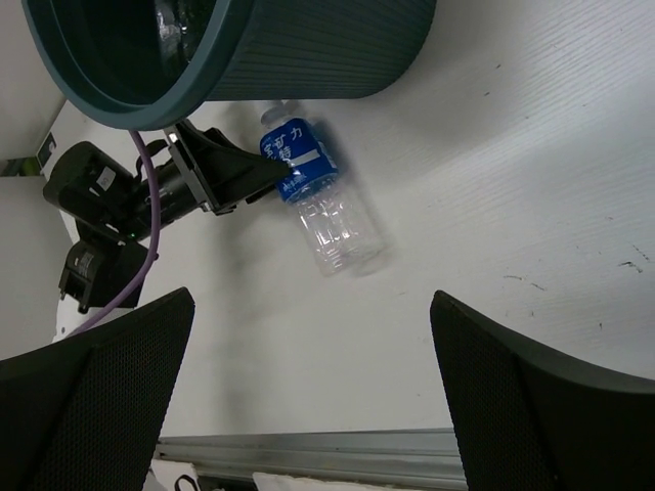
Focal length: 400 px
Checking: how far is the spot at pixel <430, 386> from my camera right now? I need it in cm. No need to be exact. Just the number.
44
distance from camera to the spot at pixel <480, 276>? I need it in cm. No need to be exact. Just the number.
38
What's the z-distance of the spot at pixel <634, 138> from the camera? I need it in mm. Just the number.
287
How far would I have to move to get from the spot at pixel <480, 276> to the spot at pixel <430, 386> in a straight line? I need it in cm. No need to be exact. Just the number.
14
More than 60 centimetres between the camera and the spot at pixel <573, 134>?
No.
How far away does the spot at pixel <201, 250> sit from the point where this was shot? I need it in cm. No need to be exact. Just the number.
62
